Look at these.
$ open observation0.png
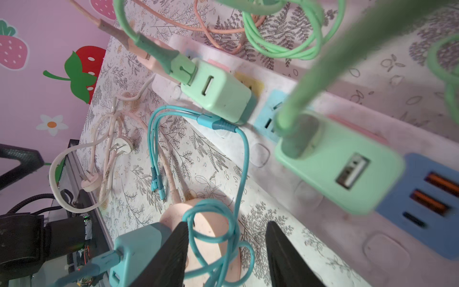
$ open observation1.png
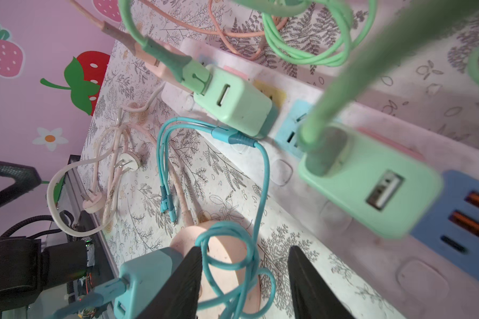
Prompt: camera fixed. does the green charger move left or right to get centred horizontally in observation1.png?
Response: Left.

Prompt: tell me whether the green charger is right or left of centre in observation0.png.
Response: Right.

